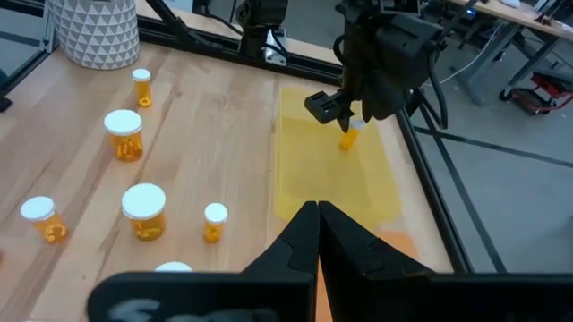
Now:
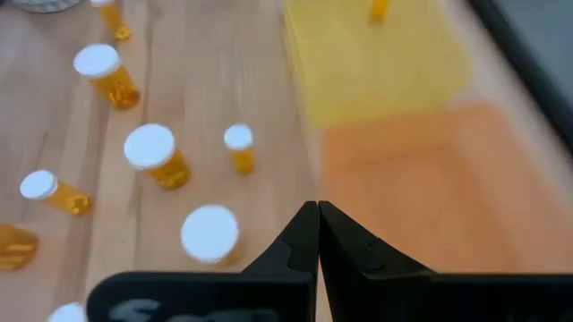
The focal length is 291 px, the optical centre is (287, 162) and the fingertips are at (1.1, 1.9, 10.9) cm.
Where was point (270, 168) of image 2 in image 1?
[231, 243]
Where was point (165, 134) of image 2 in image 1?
[159, 194]
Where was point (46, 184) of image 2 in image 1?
[44, 210]
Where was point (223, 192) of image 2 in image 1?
[187, 254]
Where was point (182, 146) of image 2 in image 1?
[164, 205]
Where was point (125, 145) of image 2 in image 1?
[125, 194]
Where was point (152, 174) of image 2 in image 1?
[131, 223]
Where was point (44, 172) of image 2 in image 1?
[47, 199]
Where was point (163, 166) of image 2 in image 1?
[148, 220]
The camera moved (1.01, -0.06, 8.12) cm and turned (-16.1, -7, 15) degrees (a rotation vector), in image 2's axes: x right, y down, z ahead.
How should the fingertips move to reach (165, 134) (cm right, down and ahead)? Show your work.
Match in image 1: (159, 194)
Lens distortion: small
Corrected for the turn = (159, 194) rotated by (16.1, 7, -15) degrees = (201, 139)
Disparity in x = 201 − 165 = 36 px
Pixels from centre = 201 − 287 = -86 px
Depth = (focal length × move right − pixels from centre × move ahead) / disparity = (291 × 1.01 − (-86) × 8.12) / 36 = (293.91 − (-698.32)) / 36 = 992.23 / 36 = 27.6 cm
Right of the camera = (x − centre x) × depth / focal length = (165 − 287) × 27.6 / 291 = -11.6 cm
Down from the camera = (y − centre y) × depth / focal length = (134 − 162) × 27.6 / 291 = -2.7 cm
Offset = (right, down, depth) − fingertips = (-11.6, -2.7, 27.6) − (1.1, 1.9, 10.9) = (-12.7, -4.6, 16.7) cm
Between the fingers? no
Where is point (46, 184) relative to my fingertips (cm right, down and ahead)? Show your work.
Match in image 1: (44, 210)
Lens distortion: small
Corrected for the turn = (44, 210) rotated by (16.1, 7, -15) degrees = (113, 178)
Disparity in x = 113 − 46 = 67 px
Pixels from centre = 113 − 287 = -174 px
Depth = (focal length × move right − pixels from centre × move ahead) / disparity = (291 × 1.01 − (-174) × 8.12) / 67 = (293.91 − (-1412.88)) / 67 = 1706.79 / 67 = 25.5 cm
Right of the camera ≈ -21.4 cm
Down from the camera ≈ 1.9 cm
Offset = (right, down, depth) − fingertips = (-21.4, 1.9, 25.5) − (1.1, 1.9, 10.9) = (-22.5, 0.0, 14.6) cm
Between the fingers? no
